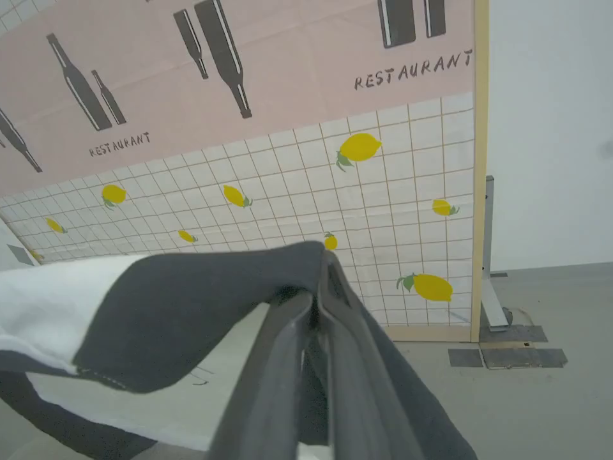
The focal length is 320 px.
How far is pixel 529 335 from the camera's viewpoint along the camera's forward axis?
0.741 metres

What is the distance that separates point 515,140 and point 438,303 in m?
0.388

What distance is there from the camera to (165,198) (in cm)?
72.0

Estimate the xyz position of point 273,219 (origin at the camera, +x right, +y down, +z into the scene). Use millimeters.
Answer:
(-72, -23, 687)

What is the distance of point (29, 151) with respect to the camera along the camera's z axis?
2.368ft

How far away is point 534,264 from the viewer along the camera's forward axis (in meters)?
0.821

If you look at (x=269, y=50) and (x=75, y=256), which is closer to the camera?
(x=269, y=50)

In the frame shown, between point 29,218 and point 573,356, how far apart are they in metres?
1.427

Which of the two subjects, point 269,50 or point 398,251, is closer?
point 269,50

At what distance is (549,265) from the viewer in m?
0.812

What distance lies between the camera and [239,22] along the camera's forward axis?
47.8 cm

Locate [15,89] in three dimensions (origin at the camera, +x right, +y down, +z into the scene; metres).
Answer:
(-0.621, -0.299, 0.632)

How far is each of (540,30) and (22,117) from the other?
1.063 meters

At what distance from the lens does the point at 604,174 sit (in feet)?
2.155

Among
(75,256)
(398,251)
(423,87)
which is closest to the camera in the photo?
(423,87)

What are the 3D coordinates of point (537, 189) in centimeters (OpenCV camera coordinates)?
(52.1, -9.1, 70.4)

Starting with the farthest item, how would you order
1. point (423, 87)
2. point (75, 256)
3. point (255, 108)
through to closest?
point (75, 256) > point (255, 108) > point (423, 87)

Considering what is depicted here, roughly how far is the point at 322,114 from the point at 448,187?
25.7 cm

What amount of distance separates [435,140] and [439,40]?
14.6 cm

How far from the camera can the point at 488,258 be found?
81.4 centimetres

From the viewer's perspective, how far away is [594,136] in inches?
24.36

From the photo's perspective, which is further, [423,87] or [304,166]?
[304,166]

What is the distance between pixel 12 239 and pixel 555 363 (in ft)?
4.943
